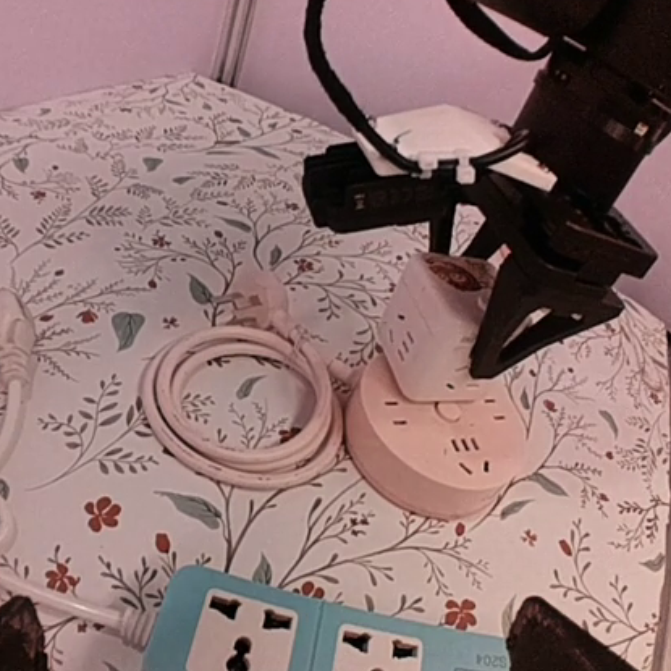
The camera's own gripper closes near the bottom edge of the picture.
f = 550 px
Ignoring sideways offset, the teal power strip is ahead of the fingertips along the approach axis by 4.7 centimeters.
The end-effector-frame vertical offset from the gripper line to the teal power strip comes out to 7.7 centimeters down.
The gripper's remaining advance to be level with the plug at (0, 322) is 17.3 centimeters.
